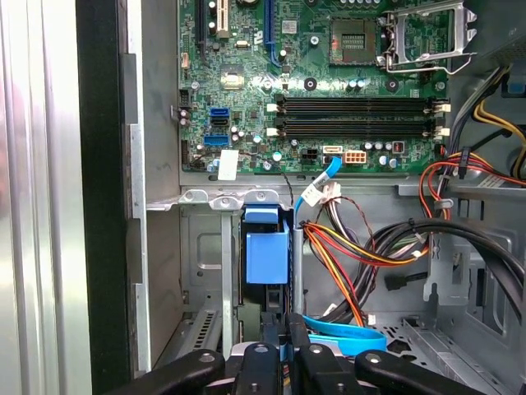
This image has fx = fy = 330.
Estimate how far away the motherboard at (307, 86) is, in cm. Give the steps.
Actual size ≈ 24.2 cm
Endpoints: (179, 86), (446, 86)
Apparent size = 446 - 179 = 267 px
Depth = focal length * actual size / apparent size = 330 * 24.2 / 267 = 29.9 cm
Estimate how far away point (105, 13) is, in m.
0.141
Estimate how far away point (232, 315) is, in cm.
17.1
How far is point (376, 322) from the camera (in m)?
0.321
